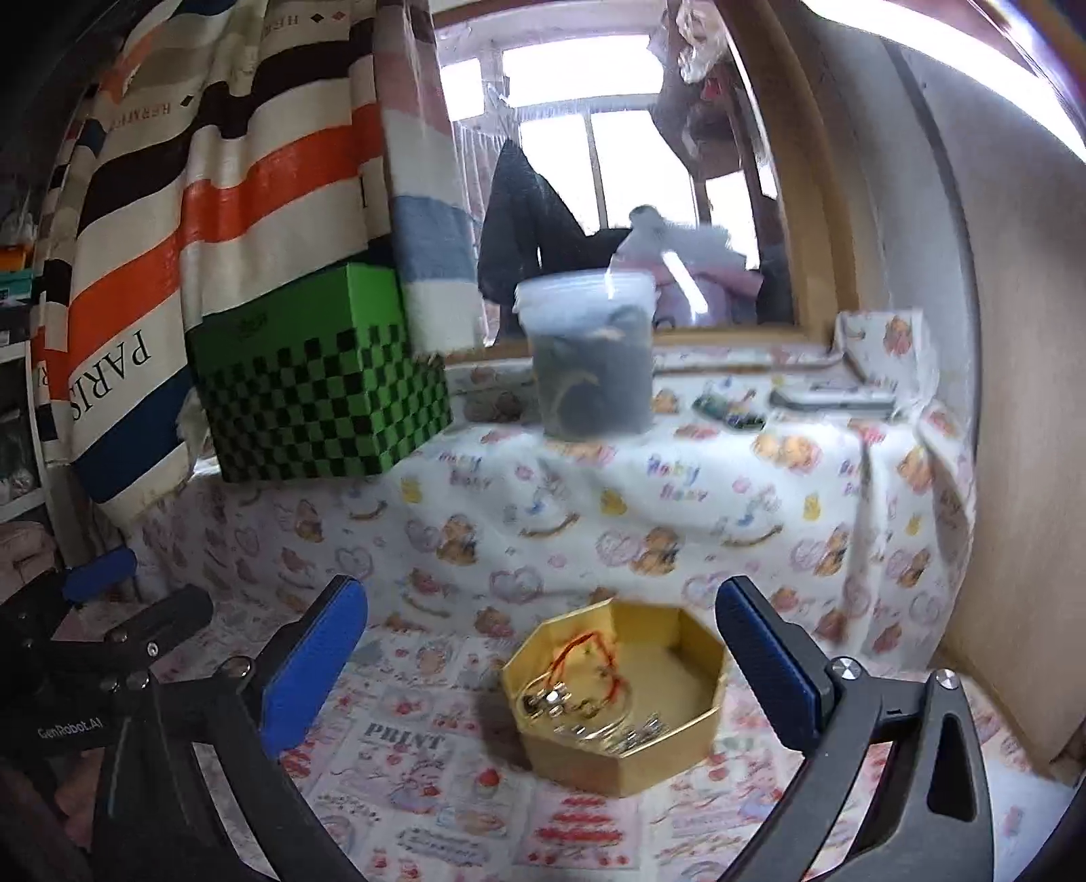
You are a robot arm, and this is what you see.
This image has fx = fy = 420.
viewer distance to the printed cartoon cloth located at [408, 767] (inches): 7
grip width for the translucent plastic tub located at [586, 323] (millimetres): 75
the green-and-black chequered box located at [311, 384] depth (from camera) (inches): 9
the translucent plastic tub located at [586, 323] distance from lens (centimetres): 24
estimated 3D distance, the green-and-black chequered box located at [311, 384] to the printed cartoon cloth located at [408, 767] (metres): 0.24
